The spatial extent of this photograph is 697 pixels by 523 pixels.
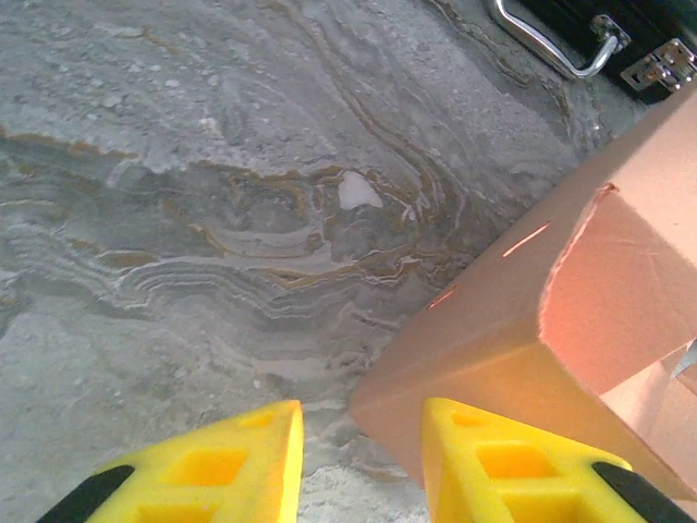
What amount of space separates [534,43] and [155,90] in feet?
0.826

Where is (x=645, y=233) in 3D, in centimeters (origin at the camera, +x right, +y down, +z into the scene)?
(6.8, -0.7, 9.9)

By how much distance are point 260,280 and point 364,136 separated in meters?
0.086

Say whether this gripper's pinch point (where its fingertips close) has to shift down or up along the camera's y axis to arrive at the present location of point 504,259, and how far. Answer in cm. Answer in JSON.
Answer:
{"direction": "up", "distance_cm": 3.6}

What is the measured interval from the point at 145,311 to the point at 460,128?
18.2cm

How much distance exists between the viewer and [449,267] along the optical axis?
0.201 meters

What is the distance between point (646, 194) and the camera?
0.101 metres

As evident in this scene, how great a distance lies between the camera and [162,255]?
13.8cm

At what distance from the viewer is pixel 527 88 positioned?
281mm

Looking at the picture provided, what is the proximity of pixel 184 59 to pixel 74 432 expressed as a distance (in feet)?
0.434

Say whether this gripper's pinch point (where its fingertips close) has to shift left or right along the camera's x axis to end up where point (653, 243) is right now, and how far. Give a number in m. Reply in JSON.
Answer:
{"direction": "right", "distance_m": 0.069}

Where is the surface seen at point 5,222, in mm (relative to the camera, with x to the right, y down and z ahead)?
(-98, -11, 119)

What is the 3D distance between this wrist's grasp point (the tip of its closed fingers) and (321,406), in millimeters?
62

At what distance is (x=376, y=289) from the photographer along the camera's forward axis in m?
0.177

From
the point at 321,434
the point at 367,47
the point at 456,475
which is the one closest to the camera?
the point at 456,475

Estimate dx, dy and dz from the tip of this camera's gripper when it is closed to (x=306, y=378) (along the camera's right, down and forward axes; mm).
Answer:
(-18, 6, 59)

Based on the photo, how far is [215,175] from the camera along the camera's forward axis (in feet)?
0.508

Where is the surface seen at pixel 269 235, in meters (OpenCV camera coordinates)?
(-0.031, -0.010, 0.159)

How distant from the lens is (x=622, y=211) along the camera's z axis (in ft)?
0.326

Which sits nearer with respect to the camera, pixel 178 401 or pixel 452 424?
pixel 452 424

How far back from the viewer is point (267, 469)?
2.49 inches

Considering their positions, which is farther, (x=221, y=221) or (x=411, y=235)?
(x=411, y=235)

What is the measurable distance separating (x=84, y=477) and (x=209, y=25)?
16.4cm

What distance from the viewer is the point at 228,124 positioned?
16.3 centimetres

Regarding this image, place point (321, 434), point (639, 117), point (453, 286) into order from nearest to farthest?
point (321, 434)
point (453, 286)
point (639, 117)

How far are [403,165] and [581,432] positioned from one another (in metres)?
0.142

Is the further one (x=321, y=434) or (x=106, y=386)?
(x=321, y=434)
